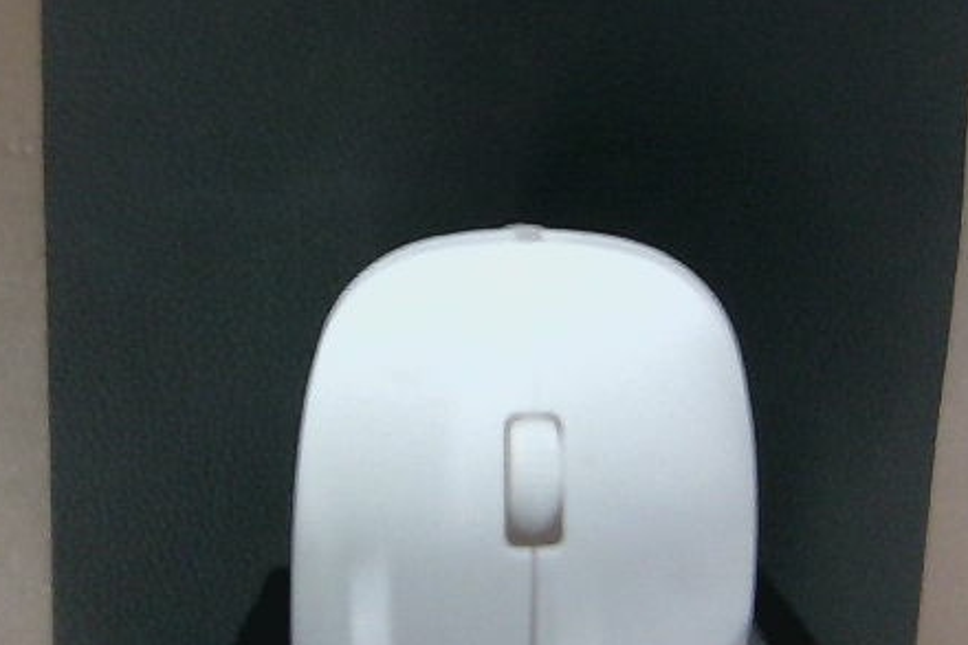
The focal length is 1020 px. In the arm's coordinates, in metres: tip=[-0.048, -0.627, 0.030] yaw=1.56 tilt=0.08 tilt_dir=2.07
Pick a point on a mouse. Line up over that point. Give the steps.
Mouse: at (522, 540)
Where the gripper would land: (506, 610)
Error right in the picture ~ -0.003 m
Error up in the picture ~ 0.023 m
Picture right, in the arm's axes = (cos(yaw), sin(yaw)) = (cos(1.56), sin(1.56)) = (0.011, 1.000)
Picture up, in the arm's axes = (-sin(yaw), cos(yaw)) = (-1.000, 0.011)
Move = error right * picture right + error up * picture up = -0.003 * (0.011, 1.000) + 0.023 * (-1.000, 0.011) = (-0.023, -0.003) m
New position = tip + move = (-0.048, -0.627) + (-0.023, -0.003) = (-0.071, -0.630) m
Distance to move = sqrt((-0.023)**2 + (-0.003)**2) = 0.023 m
Lined up to begin with (within 0.02 m)? 0.023 >= 0.02, so no
